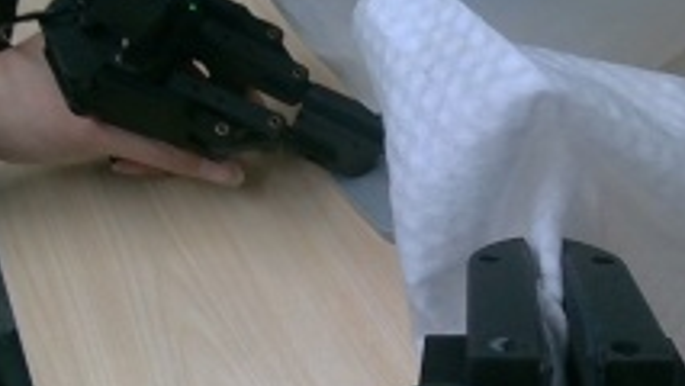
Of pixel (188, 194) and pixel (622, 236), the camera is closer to pixel (622, 236).
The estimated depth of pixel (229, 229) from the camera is 35.2 cm.
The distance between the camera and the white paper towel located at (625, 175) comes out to 13.4 cm.
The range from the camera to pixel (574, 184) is 13.4 cm.
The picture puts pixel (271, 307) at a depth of 31.6 cm.
